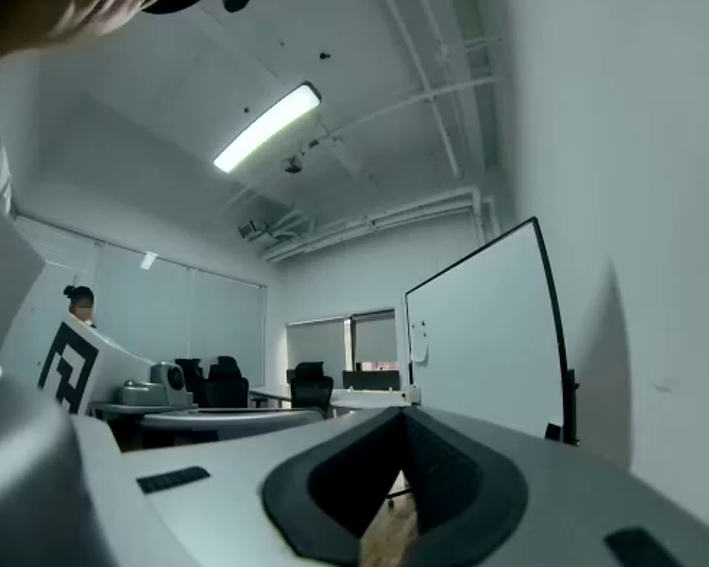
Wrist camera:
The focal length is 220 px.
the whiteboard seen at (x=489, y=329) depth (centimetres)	80
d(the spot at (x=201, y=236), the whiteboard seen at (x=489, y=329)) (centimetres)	349
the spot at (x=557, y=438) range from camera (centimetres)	41
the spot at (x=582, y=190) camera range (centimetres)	58
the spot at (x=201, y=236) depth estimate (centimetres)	284
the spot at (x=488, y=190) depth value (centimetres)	215
